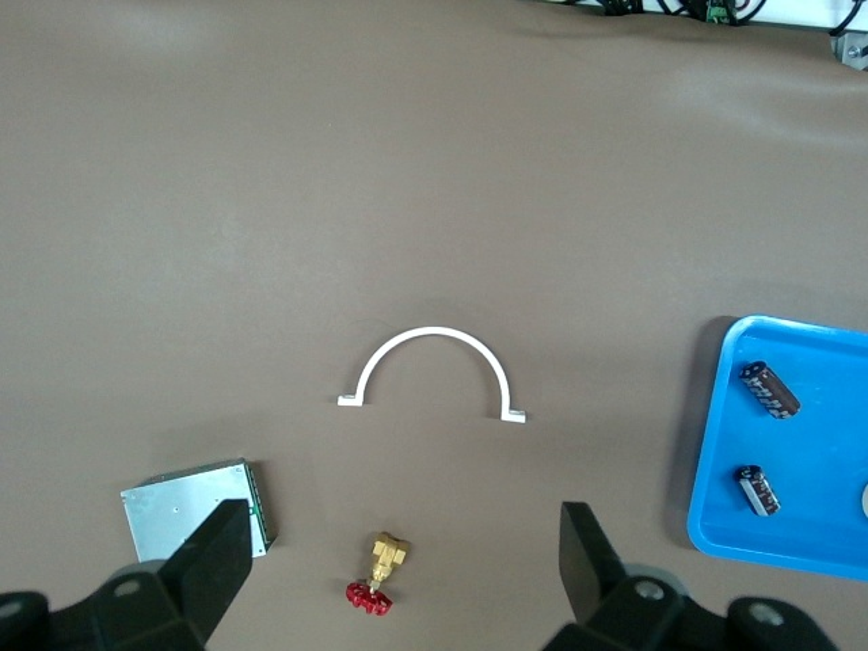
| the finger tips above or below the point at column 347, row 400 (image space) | below |
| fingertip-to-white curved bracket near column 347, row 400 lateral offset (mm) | 84 left |
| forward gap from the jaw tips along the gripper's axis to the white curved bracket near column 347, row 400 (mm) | 378 |
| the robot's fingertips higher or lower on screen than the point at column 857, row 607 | higher |
